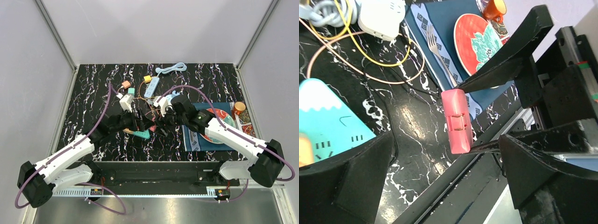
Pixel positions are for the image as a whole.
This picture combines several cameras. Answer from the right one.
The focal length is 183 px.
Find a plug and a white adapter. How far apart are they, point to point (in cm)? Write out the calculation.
Plug: at (457, 120), depth ≈ 17.2 cm
White adapter: at (381, 19), depth ≈ 30.7 cm
Gap across the image ≈ 20.8 cm
Depth gap = 30.7 − 17.2 = 13.5 cm
Total distance = √(gap across the image² + depth gap²) = √(20.8² + 13.5²) = 24.8 cm
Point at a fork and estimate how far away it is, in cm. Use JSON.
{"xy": [433, 47], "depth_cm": 43.0}
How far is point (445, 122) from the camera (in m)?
0.41
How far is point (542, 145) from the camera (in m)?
0.14
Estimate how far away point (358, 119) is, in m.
0.26
